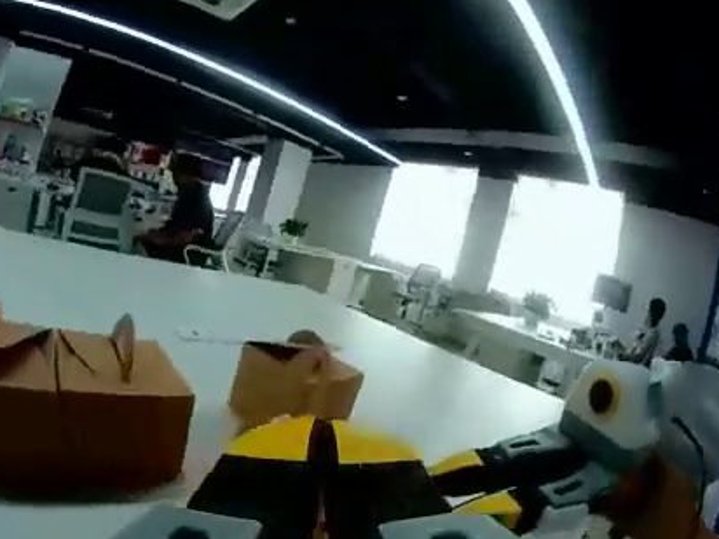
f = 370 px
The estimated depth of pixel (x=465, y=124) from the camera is 13.4ft.
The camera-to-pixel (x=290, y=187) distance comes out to 18.8ft.
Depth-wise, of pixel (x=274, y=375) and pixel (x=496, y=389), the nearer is pixel (x=274, y=375).
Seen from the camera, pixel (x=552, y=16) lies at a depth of 5.8ft.
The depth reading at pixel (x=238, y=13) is 7.0ft.
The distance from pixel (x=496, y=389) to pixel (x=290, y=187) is 17.7ft.
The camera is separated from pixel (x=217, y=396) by 1.3ft.
